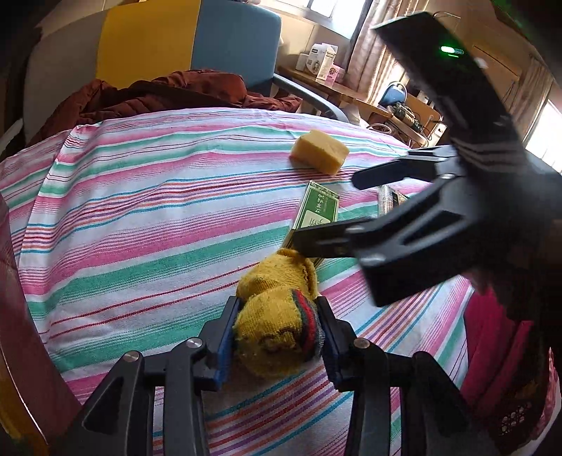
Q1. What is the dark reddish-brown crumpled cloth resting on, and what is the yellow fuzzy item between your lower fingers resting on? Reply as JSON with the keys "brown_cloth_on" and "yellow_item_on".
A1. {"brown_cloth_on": "the bed", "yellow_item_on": "the striped sheet"}

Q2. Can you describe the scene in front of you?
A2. I'm looking across a bed with a striped sheet, where a few small items lie, including a yellow fuzzy bundle between my black gripper fingers. Another black gripper reaches in from the right. Behind the bed there is a wooden surface with things on it, near curtains and windows.

Q3. Let me know the depth of the spot at column 157, row 201. No need to be exact. Reply in plain English.
A3. The range from the camera to the spot at column 157, row 201 is 155 mm.

Q4. The rust-coloured jacket near column 158, row 91 is less than 160 mm from camera, true? Reply YES or NO.
A4. NO.

Q5. Could you estimate how far the striped cloth near column 141, row 210 is from the camera? No need to be exact. Reply in plain English.
A5. The striped cloth near column 141, row 210 sits 145 mm from the camera.

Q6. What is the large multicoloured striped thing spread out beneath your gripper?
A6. It is a striped cloth, like a bed sheet, covering the bed.

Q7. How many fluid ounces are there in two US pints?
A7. 32 US fluid ounces

